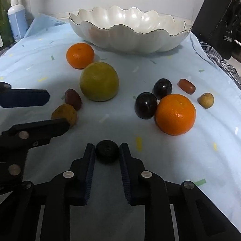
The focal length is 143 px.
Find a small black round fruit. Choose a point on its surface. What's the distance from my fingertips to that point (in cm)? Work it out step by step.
Where the fingertips would meet: at (107, 148), depth ≈ 12.9 cm
Small black round fruit: at (107, 151), depth ≈ 11.7 cm
Forward = object depth - fingertip depth = 11.7 - 12.9 = -1.2 cm
Right of the fingertips ≈ -0.1 cm
Down from the fingertips ≈ 0.0 cm
Straight-line distance = √(forward² + right² + down²) = √((-1.2)² + (-0.1)² + 0.0²) = 1.2 cm
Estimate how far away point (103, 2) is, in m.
0.369
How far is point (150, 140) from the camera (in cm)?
13.5
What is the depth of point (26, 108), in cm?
16.6
